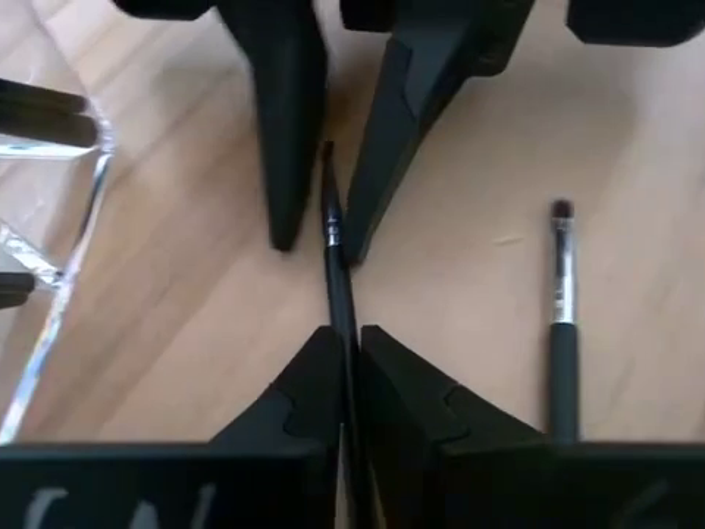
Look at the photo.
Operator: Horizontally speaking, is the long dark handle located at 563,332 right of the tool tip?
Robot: Yes.
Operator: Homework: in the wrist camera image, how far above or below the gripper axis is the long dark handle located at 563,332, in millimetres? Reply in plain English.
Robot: Seen from the wrist camera, the long dark handle located at 563,332 sits off the gripper axis vertically, at 7 millimeters up.
